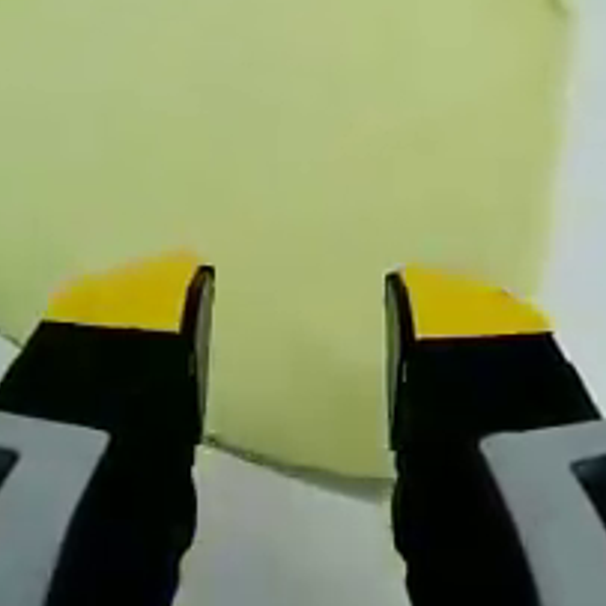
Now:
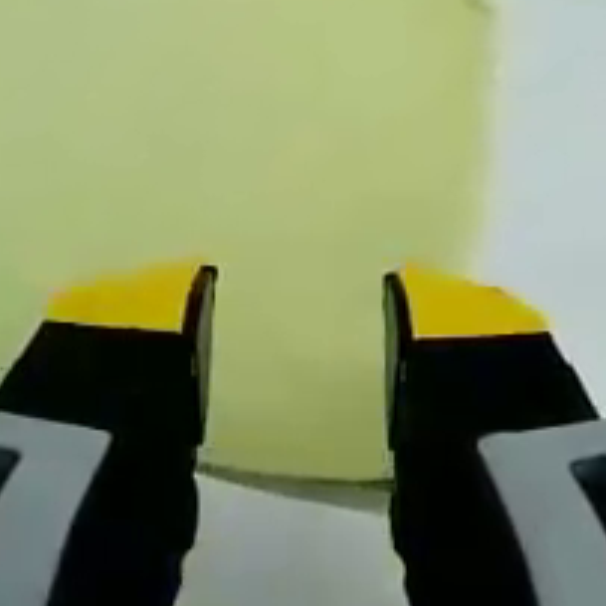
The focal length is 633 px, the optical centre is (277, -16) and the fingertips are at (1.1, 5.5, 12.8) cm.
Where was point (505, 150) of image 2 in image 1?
[575, 158]
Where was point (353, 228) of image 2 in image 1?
[407, 221]
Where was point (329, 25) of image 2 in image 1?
[403, 6]
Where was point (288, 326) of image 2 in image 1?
[306, 312]
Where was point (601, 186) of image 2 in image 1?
out of view
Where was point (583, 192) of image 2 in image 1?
out of view
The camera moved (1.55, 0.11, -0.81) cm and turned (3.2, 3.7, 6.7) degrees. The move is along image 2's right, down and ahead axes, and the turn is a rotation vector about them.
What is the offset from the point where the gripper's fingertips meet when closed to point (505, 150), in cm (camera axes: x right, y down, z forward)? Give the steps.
In image 1: (575, 158)
Lens distortion: too large to triangulate
Estimated depth ≈ 19.2 cm
Right of the camera ≈ 7.5 cm
Down from the camera ≈ 5.4 cm
Offset = (right, down, depth) - fingertips = (7.5, 5.4, 19.2) - (1.1, 5.5, 12.8) = (6.4, -0.1, 6.4) cm
Would the fingertips close on that exact spot? no
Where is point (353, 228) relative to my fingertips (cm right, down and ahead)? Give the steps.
In image 1: (407, 221)
Lens distortion: too large to triangulate
Estimated depth ≈ 17.6 cm
Right of the camera ≈ 2.3 cm
Down from the camera ≈ 7.2 cm
Offset = (right, down, depth) - fingertips = (2.3, 7.2, 17.6) - (1.1, 5.5, 12.8) = (1.2, 1.7, 4.8) cm
Would the fingertips close on that exact spot? no
